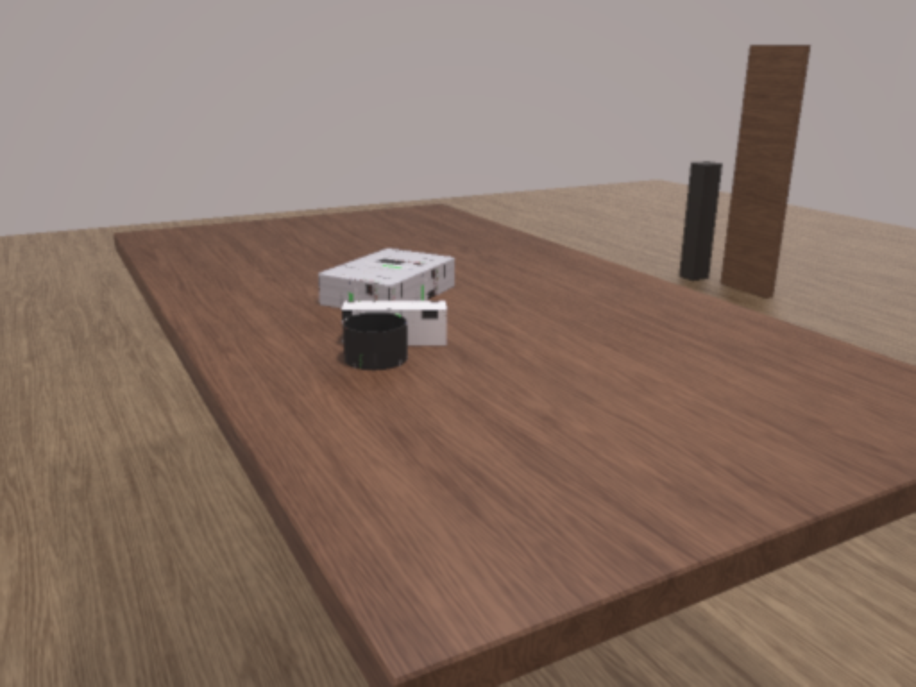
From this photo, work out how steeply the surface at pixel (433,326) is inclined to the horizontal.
90 deg
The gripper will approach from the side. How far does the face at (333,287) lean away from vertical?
1 deg
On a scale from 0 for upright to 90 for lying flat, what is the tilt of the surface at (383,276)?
88 deg
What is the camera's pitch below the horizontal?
20 deg
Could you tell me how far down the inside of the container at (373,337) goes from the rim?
3 cm
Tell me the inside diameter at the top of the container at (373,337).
6 cm
